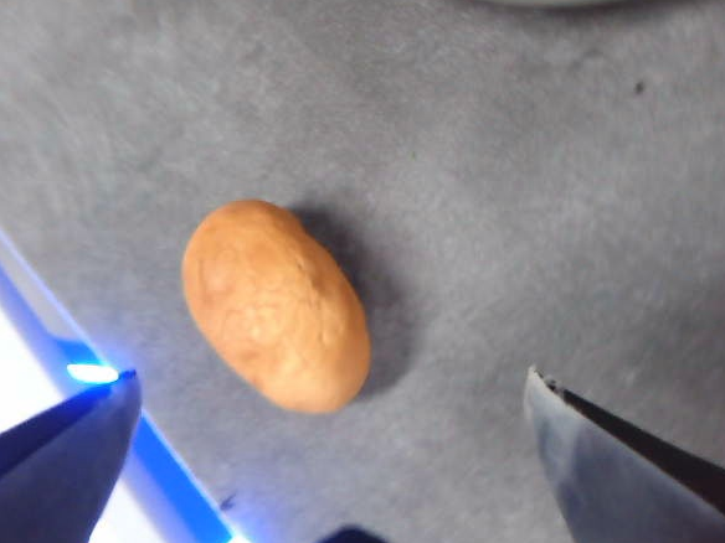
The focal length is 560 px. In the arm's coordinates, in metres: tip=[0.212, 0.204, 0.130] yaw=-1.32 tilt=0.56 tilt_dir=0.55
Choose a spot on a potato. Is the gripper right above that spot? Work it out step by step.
Potato: at (272, 301)
Going straight down, the gripper lands at: (397, 393)
Error right in the picture ~ -0.041 m
Error up in the picture ~ 0.034 m
Picture right, in the arm's axes = (cos(yaw), sin(yaw)) = (cos(-1.32), sin(-1.32)) = (0.248, -0.969)
Picture up, in the arm's axes = (-sin(yaw), cos(yaw)) = (0.969, 0.248)
Move = error right * picture right + error up * picture up = -0.041 * (0.248, -0.969) + 0.034 * (0.969, 0.248) = (0.023, 0.048) m
Goal = tip + move = (0.212, 0.204) + (0.023, 0.048) = (0.235, 0.252) m
Distance to move = sqrt(0.023**2 + 0.048**2) = 0.053 m
Lined up (within 0.02 m)? 0.053 >= 0.02, so no
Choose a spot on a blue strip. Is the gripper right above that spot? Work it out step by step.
Blue strip: at (148, 472)
Going straight down, the gripper lands at: (397, 393)
Error right in the picture ~ -0.023 m
Error up in the picture ~ -0.005 m
Picture right, in the arm's axes = (cos(yaw), sin(yaw)) = (cos(-1.32), sin(-1.32)) = (0.248, -0.969)
Picture up, in the arm's axes = (-sin(yaw), cos(yaw)) = (0.969, 0.248)
Move = error right * picture right + error up * picture up = -0.023 * (0.248, -0.969) + (-0.005) * (0.969, 0.248) = (-0.011, 0.021) m
Goal = tip + move = (0.212, 0.204) + (-0.011, 0.021) = (0.201, 0.225) m
Distance to move = sqrt((-0.011)**2 + 0.021**2) = 0.024 m
Lined up (within 0.02 m)? 0.024 >= 0.02, so no
